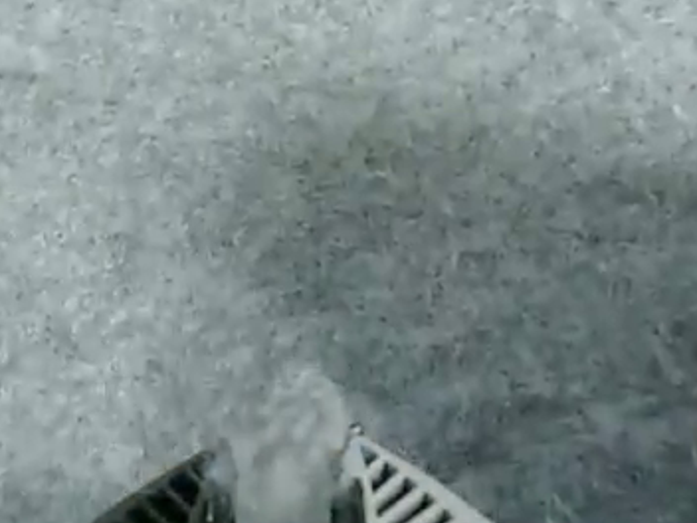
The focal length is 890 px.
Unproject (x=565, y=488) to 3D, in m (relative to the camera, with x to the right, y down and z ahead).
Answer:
(0.049, 0.052, 0.204)

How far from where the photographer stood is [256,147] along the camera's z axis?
25.6 centimetres

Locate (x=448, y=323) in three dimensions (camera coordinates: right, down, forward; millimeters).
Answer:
(25, 16, 226)

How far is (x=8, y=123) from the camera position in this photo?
26.4 cm

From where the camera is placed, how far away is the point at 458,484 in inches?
8.03

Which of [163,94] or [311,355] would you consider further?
[163,94]

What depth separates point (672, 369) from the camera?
0.218 meters

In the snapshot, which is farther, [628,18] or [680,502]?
[628,18]

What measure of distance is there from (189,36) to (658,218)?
14.7 cm

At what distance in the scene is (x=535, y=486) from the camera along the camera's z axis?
204 mm

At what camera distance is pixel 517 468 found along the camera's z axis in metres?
0.206

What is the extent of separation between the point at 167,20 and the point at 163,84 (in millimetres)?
26

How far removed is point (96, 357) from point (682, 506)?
5.64 inches

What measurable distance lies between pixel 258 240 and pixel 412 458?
73mm

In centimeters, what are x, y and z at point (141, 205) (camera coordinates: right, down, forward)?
(-5.7, -1.6, 24.7)

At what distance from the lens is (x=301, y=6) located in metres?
0.284

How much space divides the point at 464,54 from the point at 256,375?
0.117 metres

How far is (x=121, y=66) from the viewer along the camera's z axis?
0.274 m

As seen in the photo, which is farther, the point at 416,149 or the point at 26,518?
the point at 416,149

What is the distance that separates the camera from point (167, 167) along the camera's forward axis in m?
0.254

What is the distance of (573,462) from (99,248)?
13.3 cm
